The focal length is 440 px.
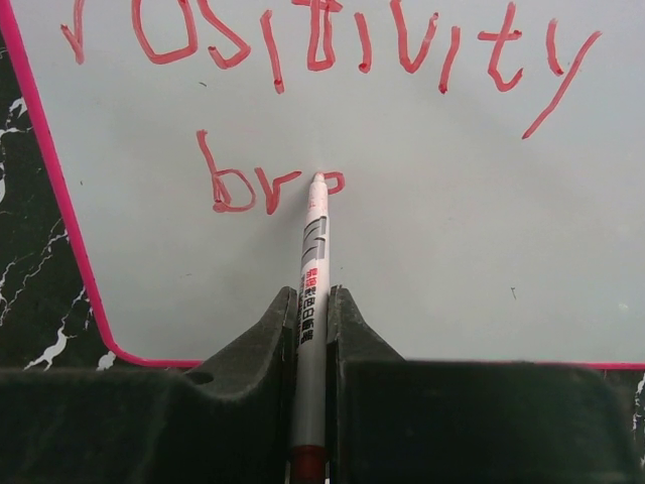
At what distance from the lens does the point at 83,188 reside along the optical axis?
0.196m

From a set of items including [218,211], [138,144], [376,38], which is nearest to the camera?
[376,38]

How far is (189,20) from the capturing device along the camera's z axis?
15.9 centimetres

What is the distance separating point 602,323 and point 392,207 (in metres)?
0.169

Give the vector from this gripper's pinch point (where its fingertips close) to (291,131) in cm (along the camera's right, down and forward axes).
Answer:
(-1.0, -6.6, 3.7)

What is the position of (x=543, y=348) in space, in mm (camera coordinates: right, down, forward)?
(146, 70, 280)

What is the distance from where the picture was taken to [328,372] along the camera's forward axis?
7.6cm

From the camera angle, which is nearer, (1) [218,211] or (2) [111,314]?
(1) [218,211]

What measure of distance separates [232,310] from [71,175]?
10.4 cm

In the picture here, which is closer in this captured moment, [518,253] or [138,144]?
[138,144]

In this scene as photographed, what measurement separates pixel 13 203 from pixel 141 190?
0.571 feet

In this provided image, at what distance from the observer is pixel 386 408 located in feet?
0.105

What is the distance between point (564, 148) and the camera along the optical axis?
0.196 metres

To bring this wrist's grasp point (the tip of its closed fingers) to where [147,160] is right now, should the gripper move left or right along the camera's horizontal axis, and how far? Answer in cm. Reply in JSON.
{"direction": "left", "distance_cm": 7.3}

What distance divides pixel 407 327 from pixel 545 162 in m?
0.120

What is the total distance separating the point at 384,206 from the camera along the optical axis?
0.210m

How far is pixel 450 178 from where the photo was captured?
0.203 metres

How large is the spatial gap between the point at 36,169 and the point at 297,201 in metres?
0.224

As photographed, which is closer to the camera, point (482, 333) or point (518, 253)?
point (518, 253)

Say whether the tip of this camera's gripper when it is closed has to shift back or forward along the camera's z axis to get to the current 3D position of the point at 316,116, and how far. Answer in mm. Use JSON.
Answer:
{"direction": "forward", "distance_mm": 33}

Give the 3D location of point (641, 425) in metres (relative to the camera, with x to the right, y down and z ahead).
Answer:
(0.244, 0.140, 0.319)

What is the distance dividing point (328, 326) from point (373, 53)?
0.115 meters

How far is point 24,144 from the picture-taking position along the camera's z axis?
32.0 cm

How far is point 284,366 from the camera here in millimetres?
81

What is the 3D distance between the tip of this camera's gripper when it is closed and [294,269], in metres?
0.082

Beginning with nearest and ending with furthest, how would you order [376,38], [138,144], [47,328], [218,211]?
[376,38], [138,144], [218,211], [47,328]

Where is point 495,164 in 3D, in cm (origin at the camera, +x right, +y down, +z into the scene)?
(8.0, -3.6, 19.9)
